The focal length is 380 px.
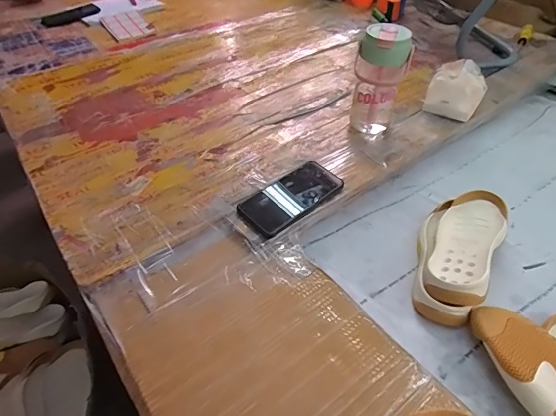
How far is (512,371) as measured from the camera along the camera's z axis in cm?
41.6

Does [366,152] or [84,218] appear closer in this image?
[84,218]

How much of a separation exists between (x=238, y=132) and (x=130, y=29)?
2.187 ft

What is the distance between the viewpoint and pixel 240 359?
16.90 inches

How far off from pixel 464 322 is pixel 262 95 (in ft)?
1.990

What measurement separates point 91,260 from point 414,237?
0.486 meters

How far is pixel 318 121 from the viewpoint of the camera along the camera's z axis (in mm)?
777

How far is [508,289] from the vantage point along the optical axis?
542 mm

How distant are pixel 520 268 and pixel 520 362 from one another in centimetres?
19.7

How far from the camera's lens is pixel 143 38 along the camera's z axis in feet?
3.557

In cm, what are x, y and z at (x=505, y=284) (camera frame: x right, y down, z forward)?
(33.1, 11.2, 54.8)

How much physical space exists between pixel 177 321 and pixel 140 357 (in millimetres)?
56

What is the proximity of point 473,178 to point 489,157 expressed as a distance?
87 mm

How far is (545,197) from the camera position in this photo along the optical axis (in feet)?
2.248

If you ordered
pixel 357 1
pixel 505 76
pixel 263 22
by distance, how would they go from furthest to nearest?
1. pixel 357 1
2. pixel 263 22
3. pixel 505 76

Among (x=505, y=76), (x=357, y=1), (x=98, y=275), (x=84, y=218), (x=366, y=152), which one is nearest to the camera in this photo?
(x=98, y=275)

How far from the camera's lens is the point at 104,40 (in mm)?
1093

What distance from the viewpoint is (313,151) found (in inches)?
27.90

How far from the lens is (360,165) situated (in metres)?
0.664

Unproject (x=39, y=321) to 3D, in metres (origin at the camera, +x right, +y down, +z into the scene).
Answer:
(-0.474, 0.226, 0.750)

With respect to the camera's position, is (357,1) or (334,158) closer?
(334,158)

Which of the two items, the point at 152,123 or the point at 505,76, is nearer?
the point at 152,123

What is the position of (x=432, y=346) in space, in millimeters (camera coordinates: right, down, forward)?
(196, 176, 479)
